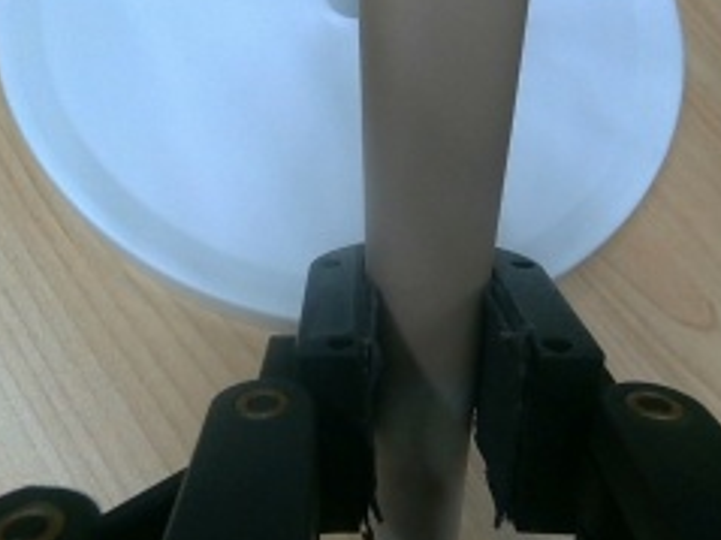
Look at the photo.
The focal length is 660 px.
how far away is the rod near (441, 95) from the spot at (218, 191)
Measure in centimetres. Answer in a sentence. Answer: The vector from the spot at (218, 191) to the rod near (441, 95) has a length of 11.5 centimetres.
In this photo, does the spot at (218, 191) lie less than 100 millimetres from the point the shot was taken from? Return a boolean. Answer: False
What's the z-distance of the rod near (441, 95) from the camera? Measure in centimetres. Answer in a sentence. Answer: The rod near (441, 95) lies at roughly 7.0 centimetres from the camera.
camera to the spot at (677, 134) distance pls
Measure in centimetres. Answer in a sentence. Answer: In this image, the depth of the spot at (677, 134) is roughly 21.1 centimetres.
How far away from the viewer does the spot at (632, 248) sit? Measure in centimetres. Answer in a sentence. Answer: The spot at (632, 248) lies at roughly 19.5 centimetres from the camera.
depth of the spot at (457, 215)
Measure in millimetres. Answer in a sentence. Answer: The camera sees the spot at (457, 215) at a depth of 79 millimetres.
